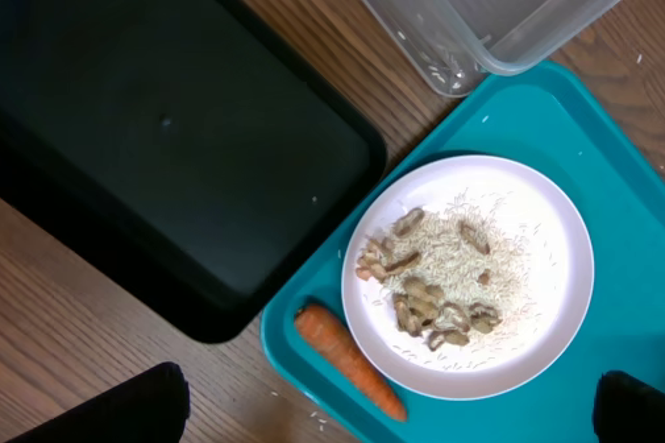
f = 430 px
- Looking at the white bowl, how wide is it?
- 187 mm.
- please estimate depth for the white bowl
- 340 mm.
